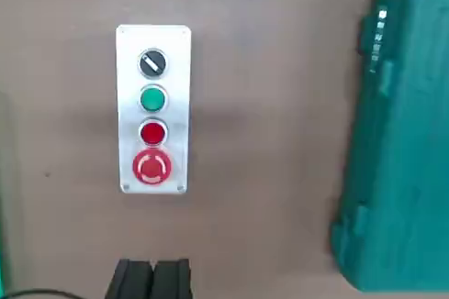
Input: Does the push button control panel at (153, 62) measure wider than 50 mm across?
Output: yep
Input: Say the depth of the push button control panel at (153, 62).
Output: approximately 321 mm
